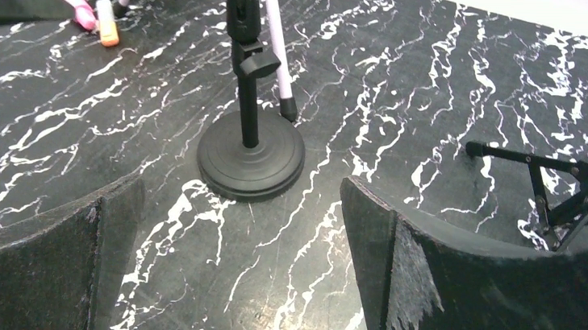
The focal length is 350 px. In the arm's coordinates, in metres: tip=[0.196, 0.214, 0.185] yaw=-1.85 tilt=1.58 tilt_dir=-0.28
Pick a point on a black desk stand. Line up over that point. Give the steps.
Black desk stand: at (580, 205)
Where the gripper would land: (258, 301)
Gap right in the image ≈ 0.253 m
Gap up in the image ≈ 0.051 m
Image right, in the arm's axes = (cos(yaw), sin(yaw)) = (cos(-1.85), sin(-1.85)) = (-0.276, -0.961)
Image up, in the arm's axes = (-sin(yaw), cos(yaw)) = (0.961, -0.276)
Move = gap right × image right + gap up × image up = 0.253 × (-0.276, -0.961) + 0.051 × (0.961, -0.276) = (-0.021, -0.257) m
Target = tip + move = (0.196, 0.214) + (-0.021, -0.257) = (0.175, -0.043) m
Distance to move = √((-0.021)² + (-0.257)²) = 0.258 m
Lined up to begin with (within 0.02 m)? 0.258 ≥ 0.02, so no
